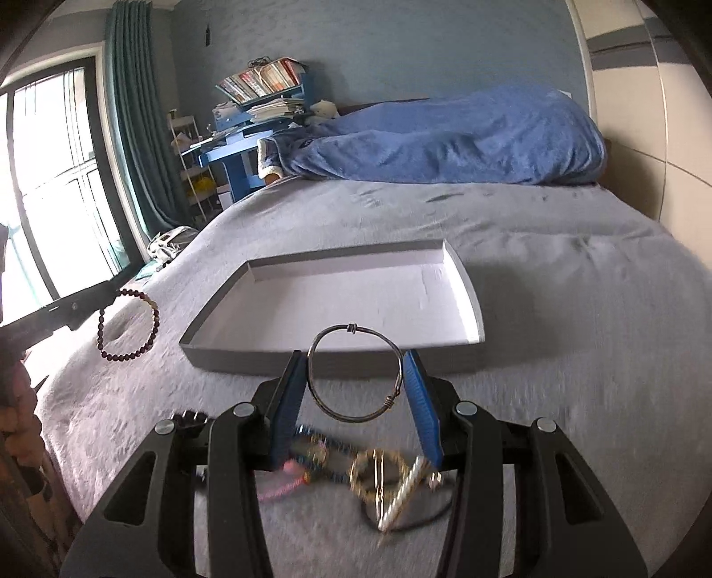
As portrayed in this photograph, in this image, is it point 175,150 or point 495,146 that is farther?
point 175,150

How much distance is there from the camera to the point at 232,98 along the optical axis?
142.6 centimetres

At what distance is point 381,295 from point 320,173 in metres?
0.857

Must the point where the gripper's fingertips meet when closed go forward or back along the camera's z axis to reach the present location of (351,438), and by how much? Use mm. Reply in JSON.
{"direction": "forward", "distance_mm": 51}

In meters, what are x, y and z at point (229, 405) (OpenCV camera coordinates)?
(-0.112, 0.104, 0.218)

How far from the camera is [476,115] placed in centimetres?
83.5

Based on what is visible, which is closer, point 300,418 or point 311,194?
point 300,418

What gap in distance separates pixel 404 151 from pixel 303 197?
405mm

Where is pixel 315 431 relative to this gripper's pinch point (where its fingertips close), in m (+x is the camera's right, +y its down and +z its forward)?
(-0.029, 0.067, 0.054)

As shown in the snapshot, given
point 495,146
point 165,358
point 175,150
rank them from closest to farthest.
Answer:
point 165,358 → point 495,146 → point 175,150

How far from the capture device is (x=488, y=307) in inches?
10.79

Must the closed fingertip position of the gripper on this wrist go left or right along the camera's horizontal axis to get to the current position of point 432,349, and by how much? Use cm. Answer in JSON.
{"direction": "right", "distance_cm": 5.9}

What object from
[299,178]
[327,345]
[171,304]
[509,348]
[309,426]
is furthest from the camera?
[299,178]

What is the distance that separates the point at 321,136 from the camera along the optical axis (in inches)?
45.11

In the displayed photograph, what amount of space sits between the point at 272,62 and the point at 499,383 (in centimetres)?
200.9

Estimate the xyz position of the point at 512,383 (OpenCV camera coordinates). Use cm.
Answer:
(13.1, 7.5, 18.8)

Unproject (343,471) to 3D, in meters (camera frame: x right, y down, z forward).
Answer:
(-0.006, 0.122, 0.158)

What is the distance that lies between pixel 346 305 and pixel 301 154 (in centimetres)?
93.2

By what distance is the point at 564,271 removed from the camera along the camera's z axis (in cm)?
29.7

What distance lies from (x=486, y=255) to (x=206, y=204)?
2.282 m

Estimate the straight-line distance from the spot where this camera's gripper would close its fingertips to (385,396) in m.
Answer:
0.095

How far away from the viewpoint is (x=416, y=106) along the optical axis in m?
0.988

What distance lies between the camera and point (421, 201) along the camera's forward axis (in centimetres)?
62.1

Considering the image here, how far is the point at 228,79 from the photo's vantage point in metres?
1.331

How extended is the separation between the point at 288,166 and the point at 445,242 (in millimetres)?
907

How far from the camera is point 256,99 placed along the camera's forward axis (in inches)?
56.02

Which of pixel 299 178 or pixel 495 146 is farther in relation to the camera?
pixel 299 178
